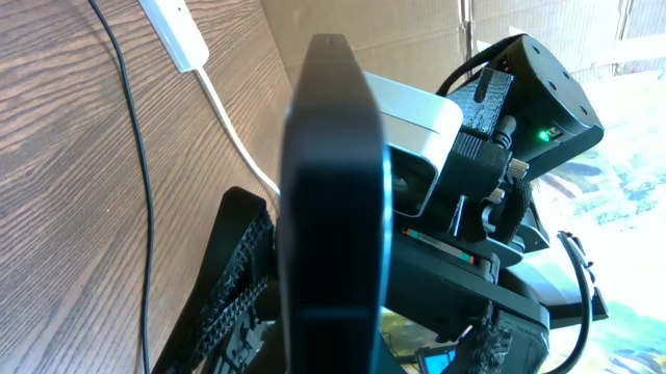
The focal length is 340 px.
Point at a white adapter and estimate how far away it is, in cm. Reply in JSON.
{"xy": [181, 22], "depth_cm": 43.4}
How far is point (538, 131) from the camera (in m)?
0.165
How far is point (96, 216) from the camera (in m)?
0.314
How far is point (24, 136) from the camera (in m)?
0.267
